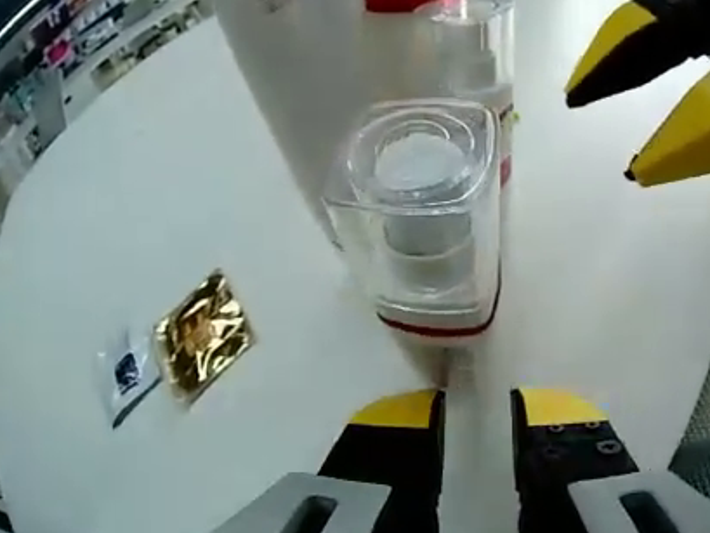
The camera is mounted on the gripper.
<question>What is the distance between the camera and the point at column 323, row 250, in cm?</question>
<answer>The depth is 20.9 cm.</answer>
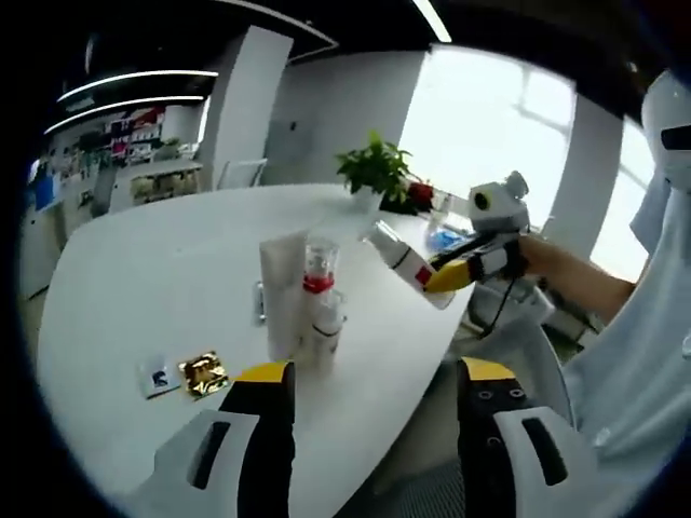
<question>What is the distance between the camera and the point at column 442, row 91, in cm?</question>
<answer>The depth is 180.2 cm.</answer>
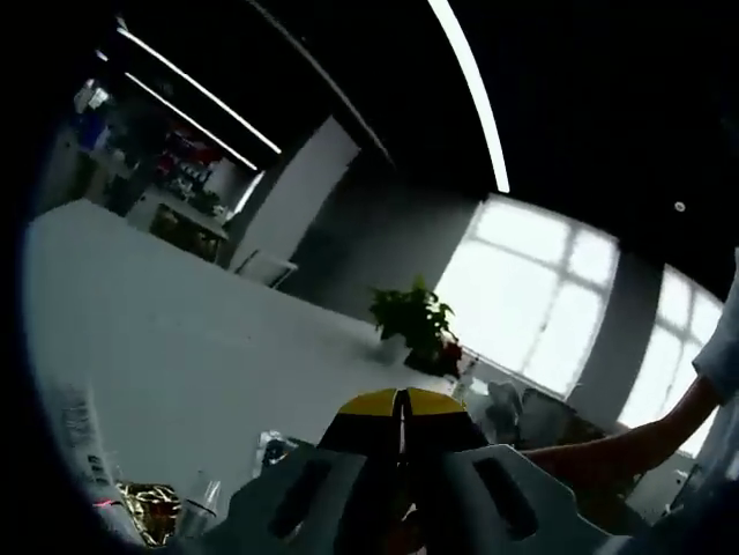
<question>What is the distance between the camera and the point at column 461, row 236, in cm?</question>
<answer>The depth is 261.6 cm.</answer>
